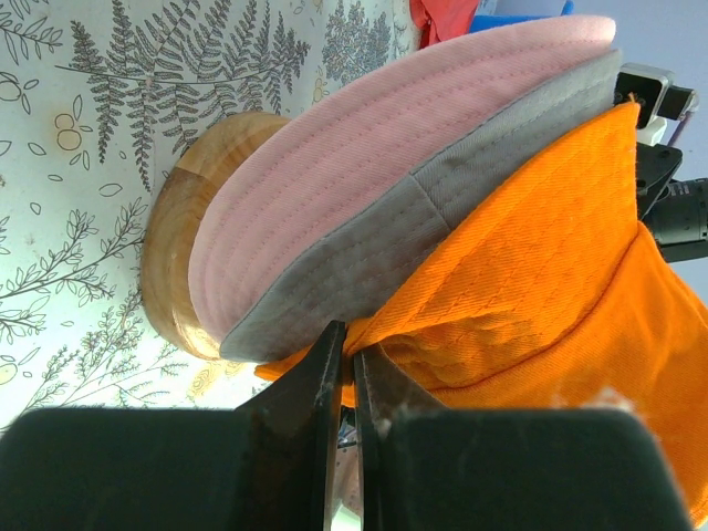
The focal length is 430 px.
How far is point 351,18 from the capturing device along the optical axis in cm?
30.4

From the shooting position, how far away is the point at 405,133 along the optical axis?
0.357 ft

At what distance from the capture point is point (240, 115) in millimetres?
231

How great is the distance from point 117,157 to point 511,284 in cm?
16.0

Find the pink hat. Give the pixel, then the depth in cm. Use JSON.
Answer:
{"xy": [332, 155], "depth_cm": 11.3}

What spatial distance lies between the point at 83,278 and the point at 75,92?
75 millimetres

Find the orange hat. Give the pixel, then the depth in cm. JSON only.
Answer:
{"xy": [531, 288], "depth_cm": 13.1}

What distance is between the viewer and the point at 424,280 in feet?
0.364

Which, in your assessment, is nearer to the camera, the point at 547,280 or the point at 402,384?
the point at 402,384

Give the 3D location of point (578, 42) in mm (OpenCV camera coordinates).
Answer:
(55, -58, 107)

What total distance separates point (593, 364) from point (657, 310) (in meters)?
0.030

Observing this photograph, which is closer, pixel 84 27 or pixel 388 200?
pixel 388 200

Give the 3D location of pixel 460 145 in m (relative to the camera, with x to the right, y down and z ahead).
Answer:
(0.025, -0.031, 0.104)

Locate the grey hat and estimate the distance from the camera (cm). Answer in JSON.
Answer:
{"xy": [443, 210], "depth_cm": 11.4}

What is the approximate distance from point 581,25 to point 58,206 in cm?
18.1

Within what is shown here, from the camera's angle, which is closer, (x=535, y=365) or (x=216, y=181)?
(x=535, y=365)

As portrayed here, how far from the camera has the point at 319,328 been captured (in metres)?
0.138

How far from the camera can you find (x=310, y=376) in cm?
9.3

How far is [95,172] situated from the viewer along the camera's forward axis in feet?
0.552

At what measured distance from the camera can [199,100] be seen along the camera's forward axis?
0.204 metres
